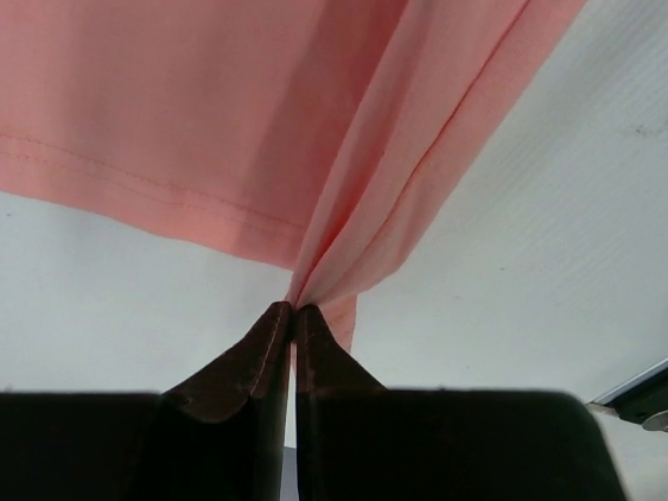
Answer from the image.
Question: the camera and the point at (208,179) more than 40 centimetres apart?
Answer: Nope

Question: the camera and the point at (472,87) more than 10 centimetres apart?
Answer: Yep

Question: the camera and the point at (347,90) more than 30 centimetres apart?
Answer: Nope

